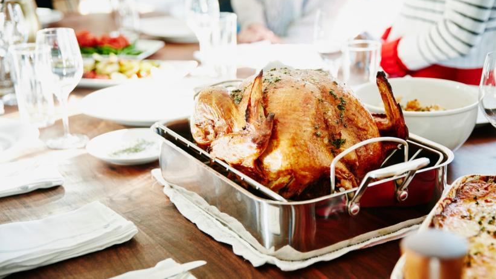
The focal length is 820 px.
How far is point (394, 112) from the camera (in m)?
1.26
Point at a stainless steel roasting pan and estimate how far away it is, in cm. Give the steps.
Pixel: (313, 213)
Edge pixels: (164, 177), (434, 203)
Size in the image = √((434 - 164)² + (203 - 177)²) = 271 px
Real size ≈ 37.6 cm
Distance = focal length · real size / size in the image = 820 · 37.6 / 271 = 113.8 cm
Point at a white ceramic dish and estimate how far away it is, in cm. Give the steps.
Pixel: (144, 101)
Edge pixels: (83, 110), (215, 81)
Size in the image = √((215 - 83)² + (110 - 81)²) = 135 px
Real size ≈ 28.9 cm
Distance = focal length · real size / size in the image = 820 · 28.9 / 135 = 175.5 cm
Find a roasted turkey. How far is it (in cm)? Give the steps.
Pixel: (295, 129)
Edge pixels: (190, 122), (406, 136)
Size in the image = √((406 - 190)² + (136 - 122)²) = 216 px
Real size ≈ 32.0 cm
Distance = focal length · real size / size in the image = 820 · 32.0 / 216 = 121.5 cm
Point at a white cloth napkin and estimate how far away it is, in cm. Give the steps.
Pixel: (252, 246)
Edge pixels: (163, 191), (414, 229)
Size in the image = √((414 - 163)² + (229 - 191)²) = 254 px
Real size ≈ 36.0 cm
Distance = focal length · real size / size in the image = 820 · 36.0 / 254 = 116.2 cm
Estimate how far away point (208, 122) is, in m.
1.27
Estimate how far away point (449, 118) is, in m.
1.36
